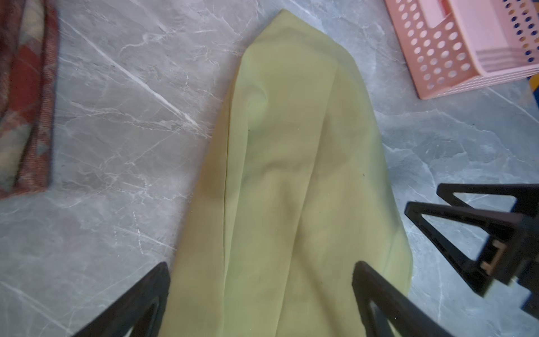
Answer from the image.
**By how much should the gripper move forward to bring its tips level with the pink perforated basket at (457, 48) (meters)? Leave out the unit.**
0.234

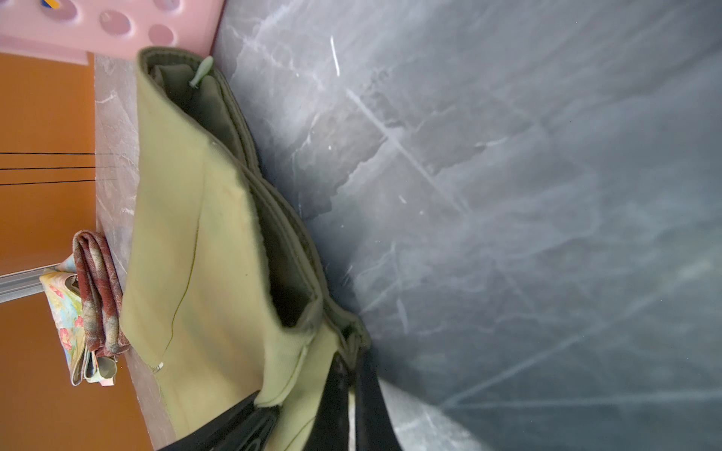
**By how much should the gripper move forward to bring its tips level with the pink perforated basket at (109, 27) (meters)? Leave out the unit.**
0.058

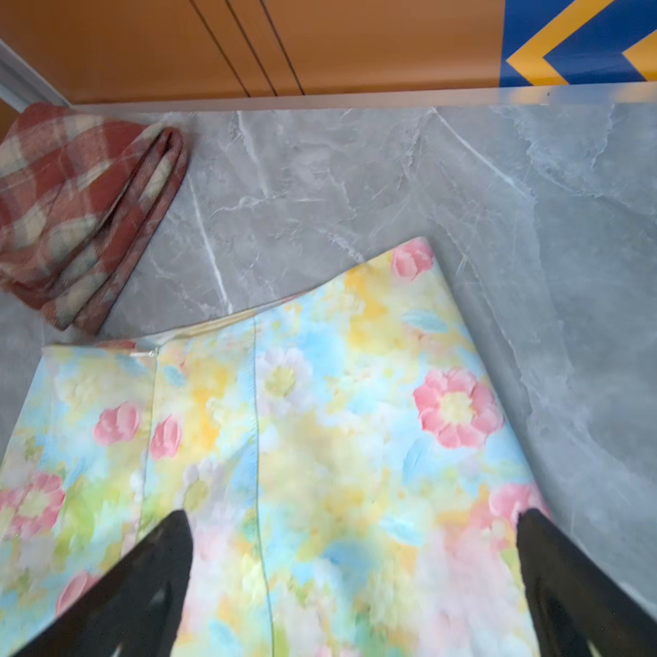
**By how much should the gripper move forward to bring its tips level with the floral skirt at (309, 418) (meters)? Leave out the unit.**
0.148

